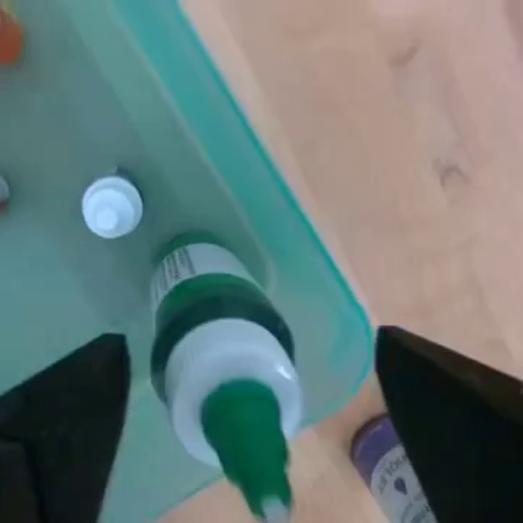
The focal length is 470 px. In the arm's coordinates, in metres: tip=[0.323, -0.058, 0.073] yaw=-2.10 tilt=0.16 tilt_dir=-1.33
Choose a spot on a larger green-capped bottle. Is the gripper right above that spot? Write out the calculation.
Larger green-capped bottle: pixel (223, 342)
Where the gripper would land: (255, 342)
Gap right in the image: about -0.010 m
Gap up in the image: about 0.007 m
Image right, in the arm's axes = (cos(yaw), sin(yaw)) = (cos(-2.10), sin(-2.10)) = (-0.505, -0.863)
Image up, in the arm's axes = (-sin(yaw), cos(yaw)) = (0.863, -0.505)
Move = gap right * image right + gap up * image up = -0.010 * (-0.505, -0.863) + 0.007 * (0.863, -0.505) = (0.011, 0.005) m
Target = tip + move = (0.323, -0.058) + (0.011, 0.005) = (0.334, -0.053) m
Length of the move = sqrt(0.011^2 + 0.005^2) = 0.012 m
Lined up (within 0.02 m)? 0.012 < 0.02, so yes
